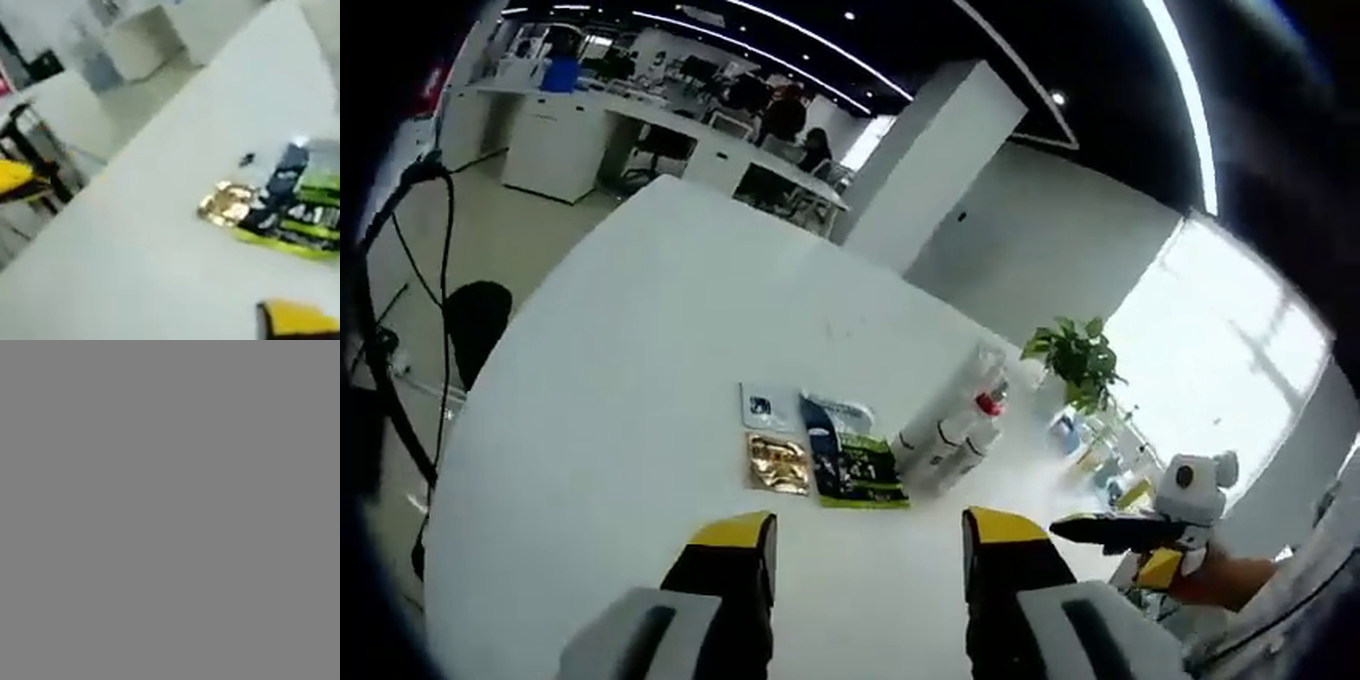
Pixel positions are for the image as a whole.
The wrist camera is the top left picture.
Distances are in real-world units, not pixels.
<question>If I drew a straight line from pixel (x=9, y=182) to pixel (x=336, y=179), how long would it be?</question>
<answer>30.0 centimetres</answer>
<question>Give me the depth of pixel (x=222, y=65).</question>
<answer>74.4 centimetres</answer>
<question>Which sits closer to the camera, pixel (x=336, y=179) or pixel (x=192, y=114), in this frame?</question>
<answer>pixel (x=336, y=179)</answer>
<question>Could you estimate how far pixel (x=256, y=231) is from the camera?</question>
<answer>32.0 centimetres</answer>
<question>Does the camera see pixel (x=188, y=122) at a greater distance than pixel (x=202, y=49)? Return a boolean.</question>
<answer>false</answer>
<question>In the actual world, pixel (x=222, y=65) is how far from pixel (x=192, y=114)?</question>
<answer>20.0 centimetres</answer>
